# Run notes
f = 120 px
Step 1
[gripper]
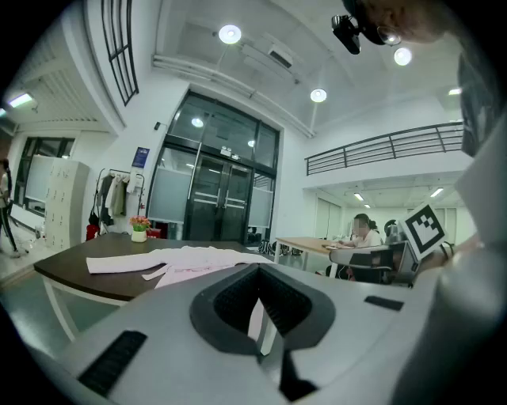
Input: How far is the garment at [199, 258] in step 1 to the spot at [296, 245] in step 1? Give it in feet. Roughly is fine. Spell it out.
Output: four feet
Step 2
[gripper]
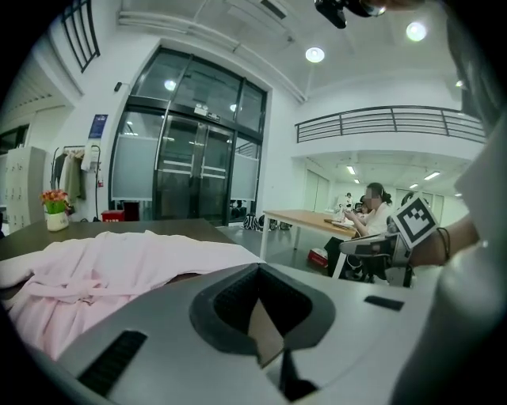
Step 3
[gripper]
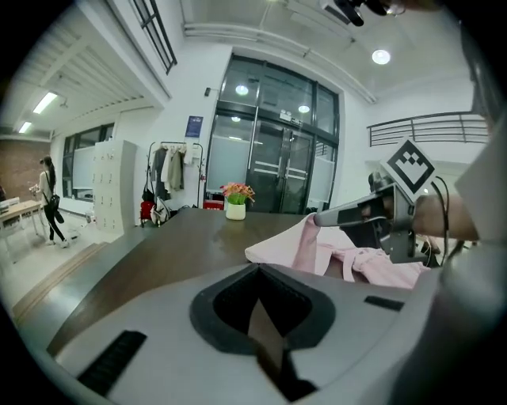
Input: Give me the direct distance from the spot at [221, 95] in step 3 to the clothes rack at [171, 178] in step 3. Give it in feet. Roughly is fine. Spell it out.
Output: eight feet
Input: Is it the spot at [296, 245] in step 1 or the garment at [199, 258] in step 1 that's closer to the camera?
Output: the garment at [199, 258] in step 1
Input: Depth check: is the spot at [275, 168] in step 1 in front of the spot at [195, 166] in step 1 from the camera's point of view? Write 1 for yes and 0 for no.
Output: 0
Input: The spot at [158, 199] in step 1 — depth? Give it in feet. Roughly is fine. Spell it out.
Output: eight feet
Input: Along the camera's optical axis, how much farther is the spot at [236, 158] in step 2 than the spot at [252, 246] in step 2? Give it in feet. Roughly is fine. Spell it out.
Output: three feet
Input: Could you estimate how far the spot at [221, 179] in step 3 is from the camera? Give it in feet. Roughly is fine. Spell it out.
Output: nine feet
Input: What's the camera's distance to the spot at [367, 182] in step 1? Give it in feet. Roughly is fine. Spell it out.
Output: nine feet
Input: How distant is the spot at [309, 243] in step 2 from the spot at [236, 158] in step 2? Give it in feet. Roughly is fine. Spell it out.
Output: nine feet
